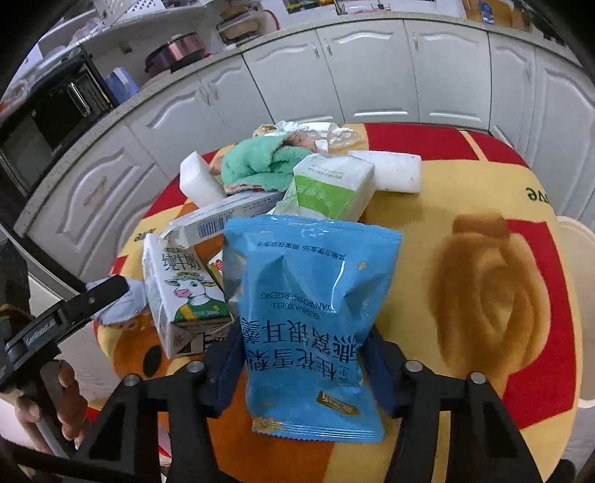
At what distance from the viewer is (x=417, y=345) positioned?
0.376 ft

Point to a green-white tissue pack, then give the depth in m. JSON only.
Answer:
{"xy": [331, 186], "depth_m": 0.133}

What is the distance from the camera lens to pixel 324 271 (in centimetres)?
8.3

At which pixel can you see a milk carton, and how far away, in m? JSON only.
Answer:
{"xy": [186, 294], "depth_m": 0.133}

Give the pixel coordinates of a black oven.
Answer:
(48,115)

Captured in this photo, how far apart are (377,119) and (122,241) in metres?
1.395

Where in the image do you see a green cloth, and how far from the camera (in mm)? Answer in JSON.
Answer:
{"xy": [260, 164], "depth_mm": 187}

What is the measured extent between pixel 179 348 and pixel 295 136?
0.601 feet

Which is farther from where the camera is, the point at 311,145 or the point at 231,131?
the point at 231,131

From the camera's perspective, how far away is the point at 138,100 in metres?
0.467

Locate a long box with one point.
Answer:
(223, 216)

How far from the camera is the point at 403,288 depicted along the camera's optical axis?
137mm

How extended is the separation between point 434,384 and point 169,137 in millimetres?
943

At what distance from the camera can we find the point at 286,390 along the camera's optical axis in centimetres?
9.6

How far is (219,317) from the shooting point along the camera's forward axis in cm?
13.0

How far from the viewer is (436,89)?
2.626 feet

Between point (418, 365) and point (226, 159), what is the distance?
23.5 centimetres

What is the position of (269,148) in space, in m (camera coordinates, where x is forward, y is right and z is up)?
(0.175, -0.025, 0.097)

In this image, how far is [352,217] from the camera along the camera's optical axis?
5.17 inches

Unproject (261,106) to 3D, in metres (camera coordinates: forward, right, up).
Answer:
(1.163, -0.236, 0.971)

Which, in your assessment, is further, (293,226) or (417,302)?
(417,302)

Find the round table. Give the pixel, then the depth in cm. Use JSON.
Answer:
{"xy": [495, 297], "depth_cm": 10.8}

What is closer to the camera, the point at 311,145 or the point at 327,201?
the point at 327,201
